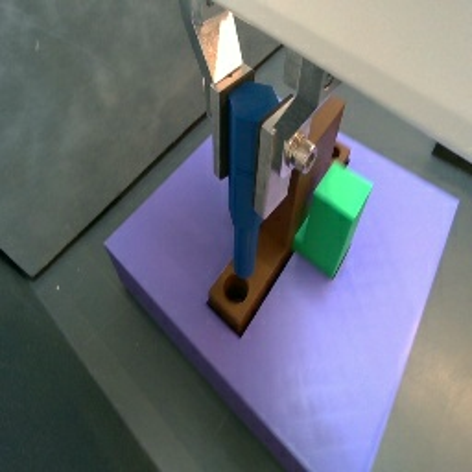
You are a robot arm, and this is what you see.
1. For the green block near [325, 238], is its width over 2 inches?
No
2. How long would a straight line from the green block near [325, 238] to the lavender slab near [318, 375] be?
Roughly 2.8 inches
